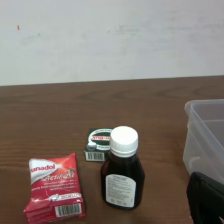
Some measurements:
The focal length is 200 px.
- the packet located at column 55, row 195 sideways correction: Left 1.4 inches.
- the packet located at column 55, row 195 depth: 9.5 inches.
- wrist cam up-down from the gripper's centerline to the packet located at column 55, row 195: Down 4.8 inches.
